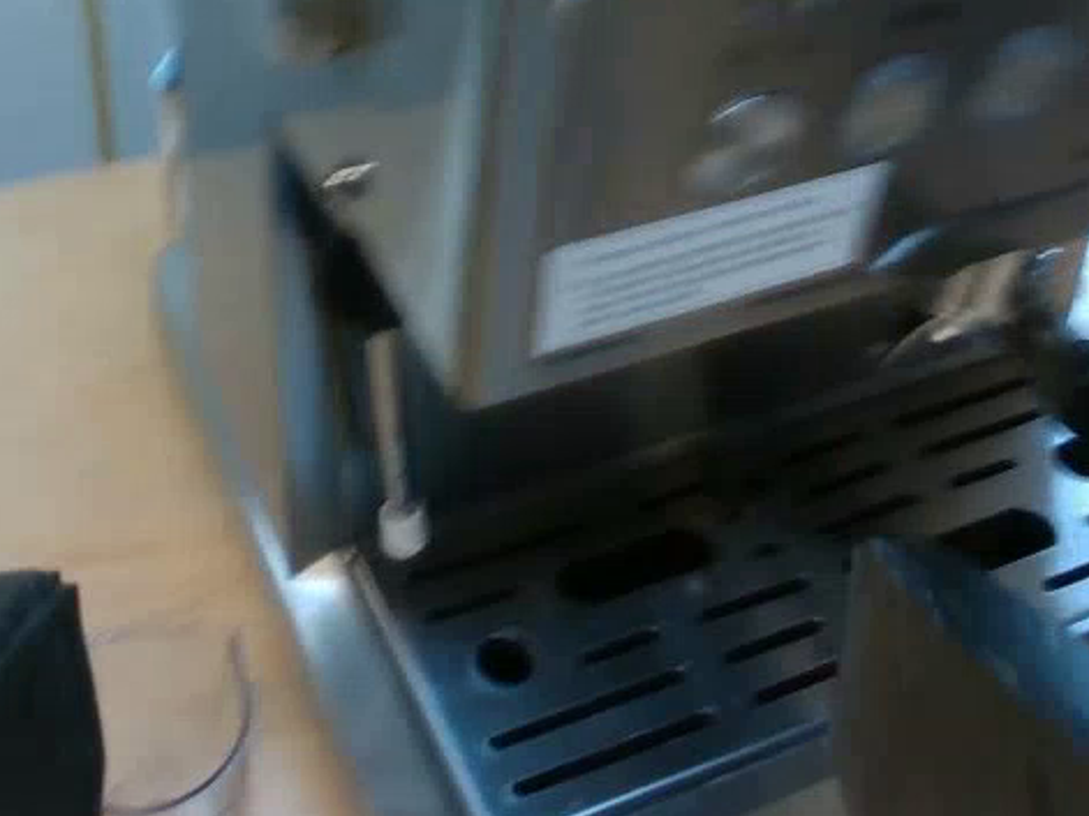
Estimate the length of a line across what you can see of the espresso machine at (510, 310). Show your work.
Physical span: about 31.5 cm
Opposite edges: (163, 310), (1069, 310)
Apparent span = 1069 - 163 = 906 px
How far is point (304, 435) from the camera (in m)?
0.414
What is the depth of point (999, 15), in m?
0.246
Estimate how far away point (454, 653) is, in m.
0.423
